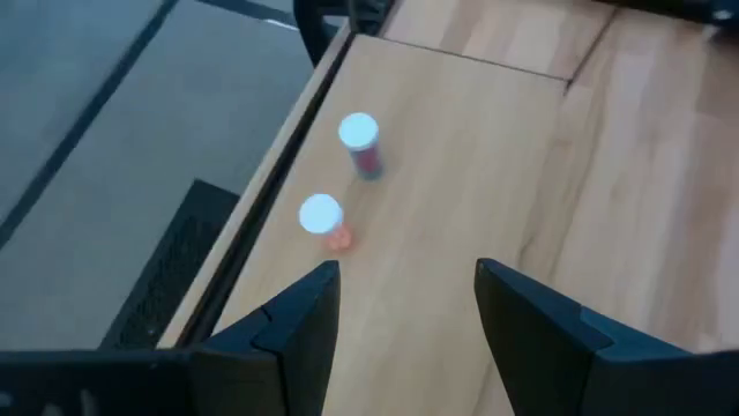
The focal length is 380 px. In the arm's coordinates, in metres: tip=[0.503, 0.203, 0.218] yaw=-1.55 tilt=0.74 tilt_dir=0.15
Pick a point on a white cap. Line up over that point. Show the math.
White cap: pixel (358, 128)
Going straight down, the gripper lands at: (418, 326)
Error right in the picture ≈ -0.033 m
Error up in the picture ≈ 0.126 m
Picture right, in the arm's axes = (cos(yaw), sin(yaw)) = (cos(-1.55), sin(-1.55)) = (0.021, -1.000)
Picture up, in the arm's axes = (-sin(yaw), cos(yaw)) = (1.000, 0.021)
Move = error right × picture right + error up × picture up = -0.033 × (0.021, -1.000) + 0.126 × (1.000, 0.021) = (0.125, 0.036) m
Target = tip + move = (0.503, 0.203) + (0.125, 0.036) = (0.628, 0.239) m
Distance to move = √(0.125² + 0.036²) = 0.130 m
Lined up to begin with (within 0.02 m)? 0.130 ≥ 0.02, so no
